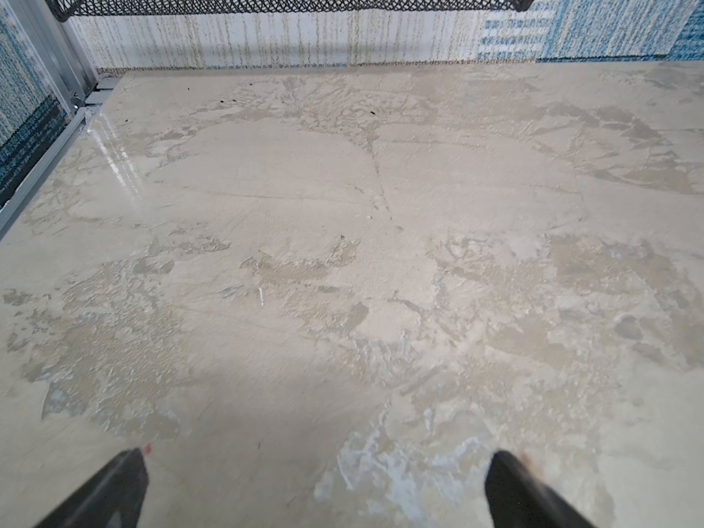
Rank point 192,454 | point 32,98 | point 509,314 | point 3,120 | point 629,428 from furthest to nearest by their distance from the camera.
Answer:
1. point 32,98
2. point 3,120
3. point 509,314
4. point 629,428
5. point 192,454

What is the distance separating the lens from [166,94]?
332 millimetres

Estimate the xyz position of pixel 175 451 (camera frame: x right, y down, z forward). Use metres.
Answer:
(-0.080, 0.079, 0.152)

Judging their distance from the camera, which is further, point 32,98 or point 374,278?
point 32,98

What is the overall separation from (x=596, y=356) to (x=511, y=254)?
6.7 cm

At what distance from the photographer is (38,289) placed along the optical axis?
197mm

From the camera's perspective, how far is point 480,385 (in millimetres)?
179

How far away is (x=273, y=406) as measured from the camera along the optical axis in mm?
166

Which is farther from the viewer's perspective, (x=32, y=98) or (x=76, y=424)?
(x=32, y=98)

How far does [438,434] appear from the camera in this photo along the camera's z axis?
165 millimetres

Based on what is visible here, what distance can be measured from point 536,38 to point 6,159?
21.12 inches

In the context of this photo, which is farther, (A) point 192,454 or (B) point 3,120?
(B) point 3,120

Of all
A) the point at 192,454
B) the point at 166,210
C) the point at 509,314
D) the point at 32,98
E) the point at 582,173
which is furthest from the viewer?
the point at 32,98

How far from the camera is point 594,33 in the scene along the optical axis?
394mm

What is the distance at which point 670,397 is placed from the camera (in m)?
0.182

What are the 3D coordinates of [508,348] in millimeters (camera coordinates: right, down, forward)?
(78, 41, 191)

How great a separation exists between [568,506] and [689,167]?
305 mm

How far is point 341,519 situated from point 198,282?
5.45 inches

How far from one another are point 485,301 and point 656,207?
146mm

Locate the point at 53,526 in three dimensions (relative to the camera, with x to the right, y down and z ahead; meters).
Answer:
(-0.056, 0.046, 0.061)

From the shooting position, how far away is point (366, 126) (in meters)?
0.309

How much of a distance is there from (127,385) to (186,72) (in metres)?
0.316

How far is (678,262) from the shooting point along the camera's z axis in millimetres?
231
